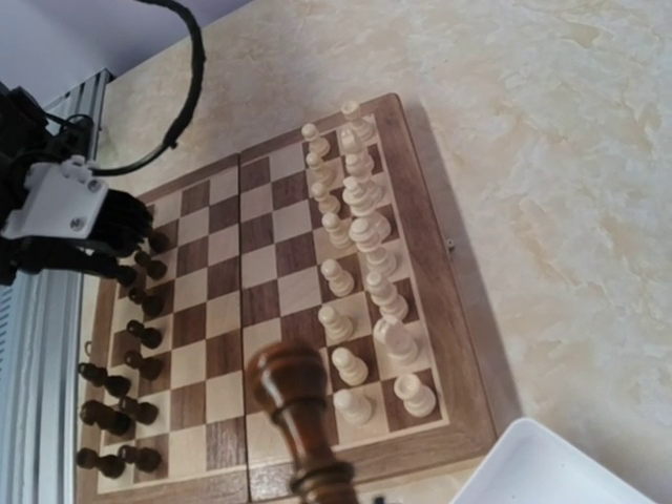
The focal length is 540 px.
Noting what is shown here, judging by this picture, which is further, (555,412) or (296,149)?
(296,149)

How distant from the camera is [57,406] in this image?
0.42 metres

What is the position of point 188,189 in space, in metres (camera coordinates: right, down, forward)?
(-0.125, -0.055, 0.458)

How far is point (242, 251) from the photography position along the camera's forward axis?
15.52 inches

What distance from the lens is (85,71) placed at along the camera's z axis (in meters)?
0.73

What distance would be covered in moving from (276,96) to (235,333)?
27.1 centimetres

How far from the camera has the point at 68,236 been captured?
286 millimetres

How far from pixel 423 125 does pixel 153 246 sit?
24.2cm

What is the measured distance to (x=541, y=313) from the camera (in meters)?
0.31

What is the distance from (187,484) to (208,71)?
18.38 inches

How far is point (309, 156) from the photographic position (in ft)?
1.29

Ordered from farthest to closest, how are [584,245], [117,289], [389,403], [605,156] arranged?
[117,289], [605,156], [584,245], [389,403]

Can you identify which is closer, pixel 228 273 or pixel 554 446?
pixel 554 446

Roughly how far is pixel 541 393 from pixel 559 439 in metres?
0.05

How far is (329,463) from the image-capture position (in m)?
0.10

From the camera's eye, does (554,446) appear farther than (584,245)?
No

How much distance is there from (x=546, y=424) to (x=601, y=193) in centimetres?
15.9

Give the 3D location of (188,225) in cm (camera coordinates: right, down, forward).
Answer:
(-11.8, -2.2, 43.4)

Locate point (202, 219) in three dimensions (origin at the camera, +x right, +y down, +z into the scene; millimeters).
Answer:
(-105, -26, 430)

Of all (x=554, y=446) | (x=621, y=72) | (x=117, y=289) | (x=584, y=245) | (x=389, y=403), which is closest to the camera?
(x=554, y=446)

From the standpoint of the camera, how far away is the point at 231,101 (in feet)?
1.81

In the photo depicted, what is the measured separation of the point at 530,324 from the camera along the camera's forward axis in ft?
1.01

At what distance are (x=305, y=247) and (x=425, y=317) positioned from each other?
0.10m
